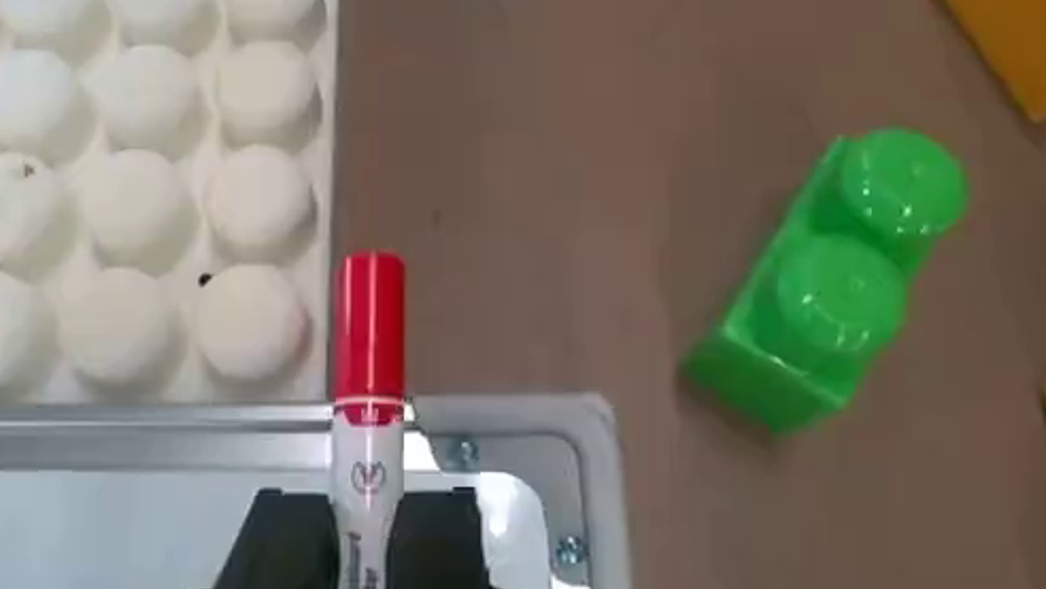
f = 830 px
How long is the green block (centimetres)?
approximately 7.8 cm
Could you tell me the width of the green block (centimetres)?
approximately 3.5 cm
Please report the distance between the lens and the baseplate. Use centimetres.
approximately 20.1 cm
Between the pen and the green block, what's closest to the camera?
the pen
